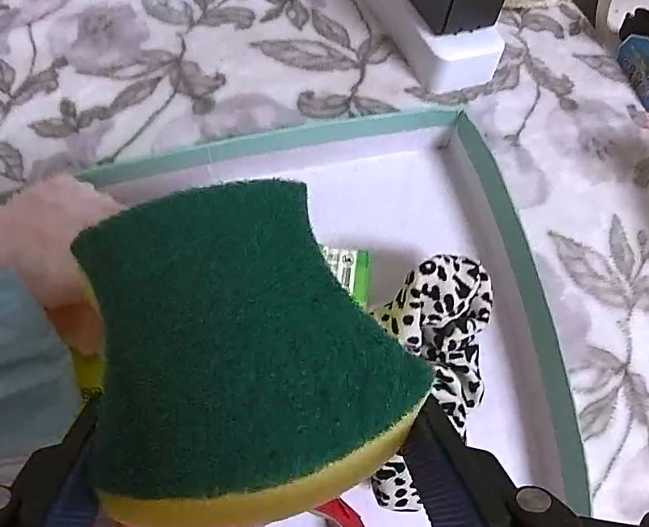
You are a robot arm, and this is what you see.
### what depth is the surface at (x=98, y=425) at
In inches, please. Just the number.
3.6

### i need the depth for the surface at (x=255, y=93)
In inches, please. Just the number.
10.3

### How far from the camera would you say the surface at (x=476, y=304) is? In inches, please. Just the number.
7.5

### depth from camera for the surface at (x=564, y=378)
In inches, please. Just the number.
7.2

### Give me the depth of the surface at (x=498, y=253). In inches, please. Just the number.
8.7

